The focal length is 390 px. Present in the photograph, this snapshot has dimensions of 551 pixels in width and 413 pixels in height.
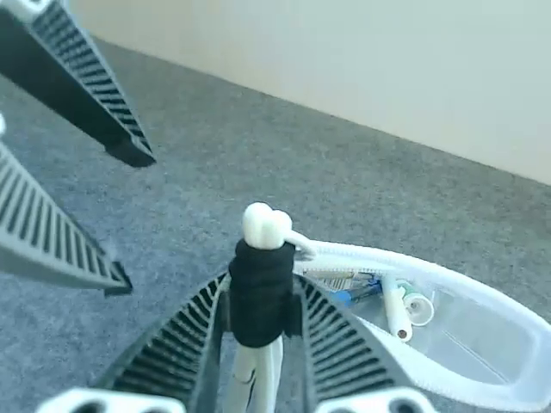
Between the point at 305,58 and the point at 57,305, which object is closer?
the point at 57,305

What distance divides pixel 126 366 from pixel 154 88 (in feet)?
1.738

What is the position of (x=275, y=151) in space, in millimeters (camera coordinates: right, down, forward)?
(-13, -69, 476)

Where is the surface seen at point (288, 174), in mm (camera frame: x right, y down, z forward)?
(4, -38, 446)

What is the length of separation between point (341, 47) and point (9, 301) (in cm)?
45.0

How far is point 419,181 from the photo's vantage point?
1.534 feet

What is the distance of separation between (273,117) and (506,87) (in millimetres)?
286

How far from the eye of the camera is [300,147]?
48.8 cm

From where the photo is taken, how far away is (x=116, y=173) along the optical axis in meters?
0.410

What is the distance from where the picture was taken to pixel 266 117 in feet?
1.740

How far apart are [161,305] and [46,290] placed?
9.1 centimetres

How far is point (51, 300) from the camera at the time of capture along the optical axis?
30.2 centimetres

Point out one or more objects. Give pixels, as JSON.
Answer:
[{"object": "pouch", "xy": [482, 344]}]

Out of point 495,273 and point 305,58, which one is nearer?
point 495,273

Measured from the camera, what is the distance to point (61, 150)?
0.423 metres

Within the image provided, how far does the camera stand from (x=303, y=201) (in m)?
0.415

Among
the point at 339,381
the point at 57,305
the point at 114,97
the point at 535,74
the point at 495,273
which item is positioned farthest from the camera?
the point at 535,74

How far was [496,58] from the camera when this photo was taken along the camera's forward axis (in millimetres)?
441
